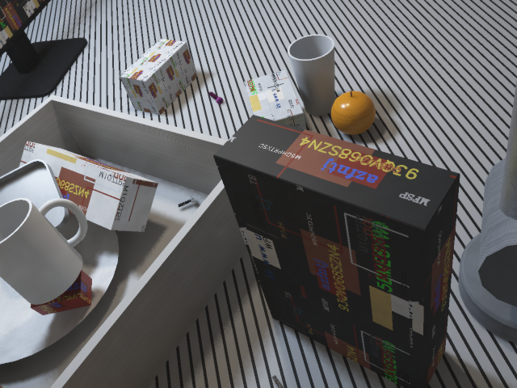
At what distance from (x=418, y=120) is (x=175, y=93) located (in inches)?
17.41

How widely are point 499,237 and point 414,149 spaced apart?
0.313 meters

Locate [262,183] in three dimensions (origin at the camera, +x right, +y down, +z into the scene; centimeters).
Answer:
(0.3, -0.9, 42.6)

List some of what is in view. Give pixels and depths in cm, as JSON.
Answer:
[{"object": "box", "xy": [347, 243], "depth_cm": 41.2}]

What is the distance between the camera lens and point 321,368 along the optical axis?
57.2cm

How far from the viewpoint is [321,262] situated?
1.503 feet

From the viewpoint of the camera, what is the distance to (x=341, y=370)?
1.856ft

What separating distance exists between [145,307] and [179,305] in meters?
0.061

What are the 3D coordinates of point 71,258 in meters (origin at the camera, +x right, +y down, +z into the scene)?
(-0.223, 0.077, 0.633)

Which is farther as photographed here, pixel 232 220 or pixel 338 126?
pixel 338 126

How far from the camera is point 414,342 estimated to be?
0.459m

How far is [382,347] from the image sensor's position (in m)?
0.504

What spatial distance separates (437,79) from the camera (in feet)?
2.854

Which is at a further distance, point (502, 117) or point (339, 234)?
point (502, 117)

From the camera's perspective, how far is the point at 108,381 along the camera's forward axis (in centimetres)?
53.9

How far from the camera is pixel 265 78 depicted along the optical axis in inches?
33.03

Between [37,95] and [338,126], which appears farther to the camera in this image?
[37,95]

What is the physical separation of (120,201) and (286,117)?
26.0 cm
